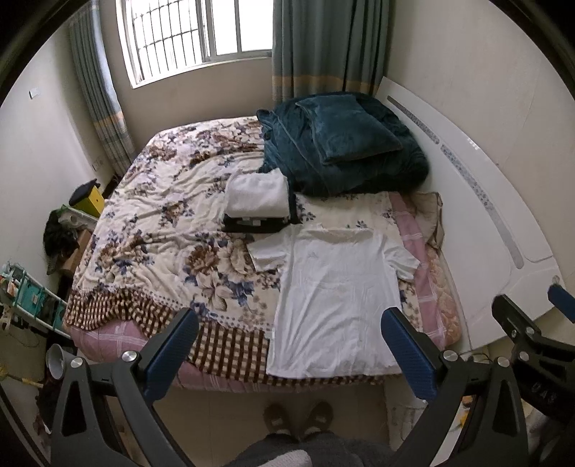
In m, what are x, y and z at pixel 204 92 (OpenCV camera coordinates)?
(-0.751, -1.375, 1.537)

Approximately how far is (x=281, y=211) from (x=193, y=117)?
65.20 inches

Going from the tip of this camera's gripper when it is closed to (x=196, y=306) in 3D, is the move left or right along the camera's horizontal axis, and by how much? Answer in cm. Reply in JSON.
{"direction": "left", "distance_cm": 32.2}

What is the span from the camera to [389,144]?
2.879 feet

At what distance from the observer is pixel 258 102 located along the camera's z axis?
1674 millimetres

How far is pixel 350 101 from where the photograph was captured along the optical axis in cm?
111.7

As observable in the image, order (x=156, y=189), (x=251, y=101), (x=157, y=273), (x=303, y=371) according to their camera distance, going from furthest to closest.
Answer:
(x=251, y=101) > (x=156, y=189) > (x=157, y=273) > (x=303, y=371)

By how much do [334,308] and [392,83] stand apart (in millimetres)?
1570

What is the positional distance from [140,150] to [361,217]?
7.912ft

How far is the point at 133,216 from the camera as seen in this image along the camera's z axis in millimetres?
962

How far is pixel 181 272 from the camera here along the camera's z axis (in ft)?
2.61

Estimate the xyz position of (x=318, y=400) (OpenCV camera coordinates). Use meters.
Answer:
(0.156, 0.788, 0.910)

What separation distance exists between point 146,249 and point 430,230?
51.46 inches

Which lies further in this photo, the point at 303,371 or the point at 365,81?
the point at 365,81

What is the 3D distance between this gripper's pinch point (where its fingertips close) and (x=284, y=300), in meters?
0.62

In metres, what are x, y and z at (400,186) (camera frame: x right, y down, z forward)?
(0.598, -0.308, 1.031)

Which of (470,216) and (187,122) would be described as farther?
(187,122)

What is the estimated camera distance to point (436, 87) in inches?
30.82

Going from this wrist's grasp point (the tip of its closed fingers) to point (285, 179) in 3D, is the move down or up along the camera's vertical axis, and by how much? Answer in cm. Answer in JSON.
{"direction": "up", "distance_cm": 32.2}

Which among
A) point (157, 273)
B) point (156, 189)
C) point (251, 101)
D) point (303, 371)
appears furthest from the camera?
point (251, 101)

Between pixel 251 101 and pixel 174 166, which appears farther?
pixel 251 101

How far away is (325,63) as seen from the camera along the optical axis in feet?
4.16

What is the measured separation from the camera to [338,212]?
97.9 centimetres

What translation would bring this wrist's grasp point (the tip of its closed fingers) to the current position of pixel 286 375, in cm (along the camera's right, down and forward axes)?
(-0.3, 36.1, 45.5)

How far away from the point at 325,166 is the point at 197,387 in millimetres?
1048

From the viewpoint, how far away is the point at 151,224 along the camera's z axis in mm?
925

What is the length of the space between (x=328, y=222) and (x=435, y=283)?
21.61 inches
